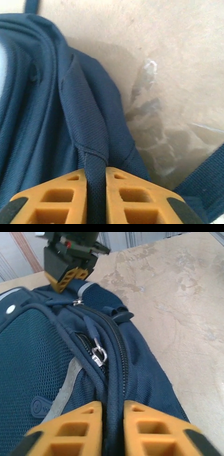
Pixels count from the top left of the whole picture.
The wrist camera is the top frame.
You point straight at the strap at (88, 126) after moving 0.2 in left and 1.0 in up.
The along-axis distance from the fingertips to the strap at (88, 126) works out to 0.4 in.
